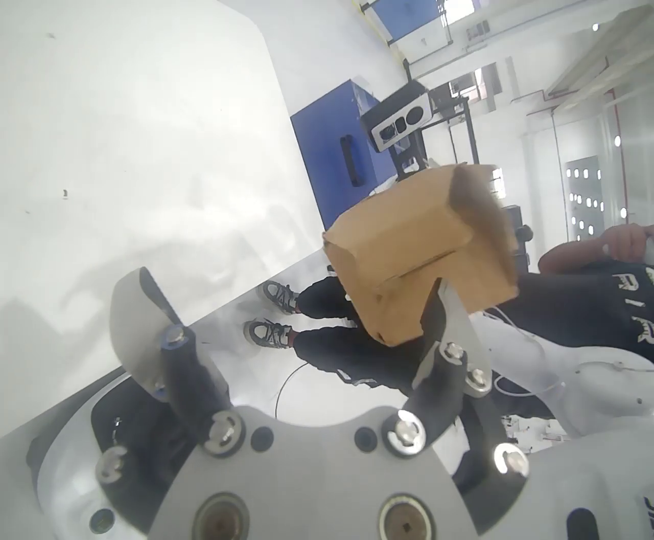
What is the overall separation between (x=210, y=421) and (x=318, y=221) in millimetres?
648

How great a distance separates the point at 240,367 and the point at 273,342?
1.552 ft

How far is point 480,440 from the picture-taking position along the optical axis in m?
0.07

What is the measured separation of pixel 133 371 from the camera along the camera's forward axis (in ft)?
0.23

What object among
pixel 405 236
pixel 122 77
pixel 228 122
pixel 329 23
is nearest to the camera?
pixel 405 236

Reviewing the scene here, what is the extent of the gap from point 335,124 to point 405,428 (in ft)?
2.51

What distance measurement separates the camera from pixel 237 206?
1.524 ft

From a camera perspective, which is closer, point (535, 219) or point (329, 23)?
point (329, 23)

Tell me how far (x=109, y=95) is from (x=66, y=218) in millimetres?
185

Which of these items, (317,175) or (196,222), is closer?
(196,222)

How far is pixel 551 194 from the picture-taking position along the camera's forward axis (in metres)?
5.22

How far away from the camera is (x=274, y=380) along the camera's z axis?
4.476 feet

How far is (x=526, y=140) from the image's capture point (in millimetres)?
5382

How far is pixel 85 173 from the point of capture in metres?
0.28

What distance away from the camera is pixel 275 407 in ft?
4.44

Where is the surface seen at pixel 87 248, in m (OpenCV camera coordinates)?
(-0.272, -0.025, 0.275)

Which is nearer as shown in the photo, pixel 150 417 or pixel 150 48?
pixel 150 417

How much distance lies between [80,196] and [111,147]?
0.264 feet

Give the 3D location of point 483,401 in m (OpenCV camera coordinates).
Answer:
(0.053, 0.042, 0.075)

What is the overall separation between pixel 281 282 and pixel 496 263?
1441 millimetres

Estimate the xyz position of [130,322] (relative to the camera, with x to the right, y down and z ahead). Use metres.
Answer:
(-0.060, 0.017, 0.076)

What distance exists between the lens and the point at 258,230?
502 mm

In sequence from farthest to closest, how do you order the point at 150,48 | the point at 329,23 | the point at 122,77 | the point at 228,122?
the point at 329,23 > the point at 228,122 > the point at 150,48 > the point at 122,77
